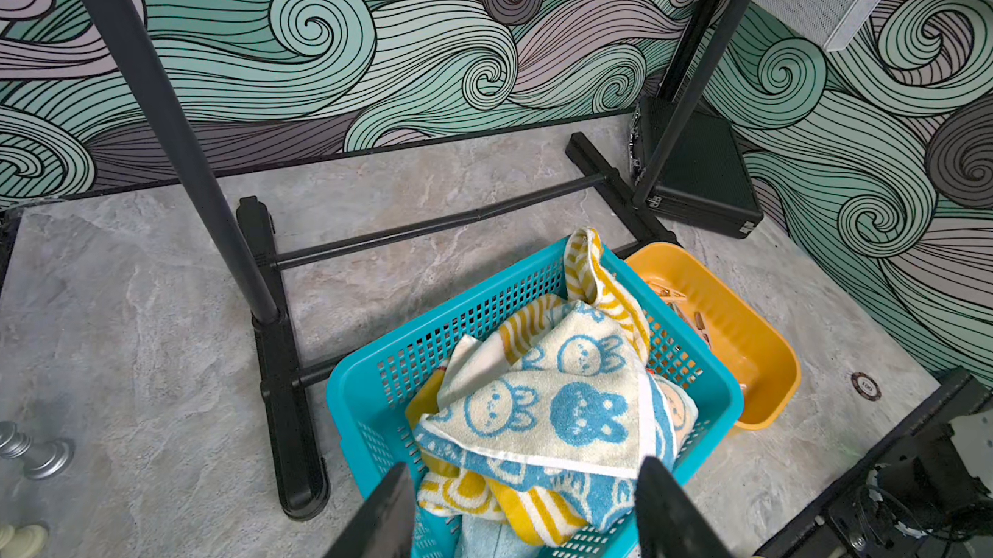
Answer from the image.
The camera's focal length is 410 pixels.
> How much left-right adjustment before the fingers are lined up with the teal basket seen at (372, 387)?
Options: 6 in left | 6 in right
6 in left
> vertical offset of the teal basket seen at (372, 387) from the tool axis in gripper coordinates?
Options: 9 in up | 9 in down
9 in down
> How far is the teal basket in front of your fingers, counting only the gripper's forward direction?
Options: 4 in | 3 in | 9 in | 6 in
9 in
